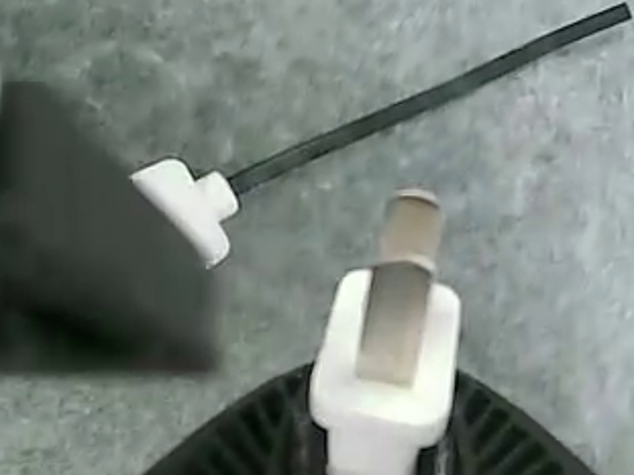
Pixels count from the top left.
What is the depth value of the point at pixel (382, 365)? Answer: Roughly 4.6 in.
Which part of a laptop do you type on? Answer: The keyboard
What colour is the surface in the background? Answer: The background surface is a mottled grey.
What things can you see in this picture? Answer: A black strip, white pieces, a dark shape, a ribbed black part
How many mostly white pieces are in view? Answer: Two
Compute the depth of the short black lead at pixel (427, 98) in camera coordinates. Answer: 10.2 in.
I'd like the distance from the camera to the spot at pixel (559, 317). Answer: Estimated at 10.7 in.
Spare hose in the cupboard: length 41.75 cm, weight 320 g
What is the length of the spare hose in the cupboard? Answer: 41.75 cm
Work out how far the spot at pixel (471, 390) is from the camera's viewpoint. Answer: Roughly 4.8 in from the viewpoint.
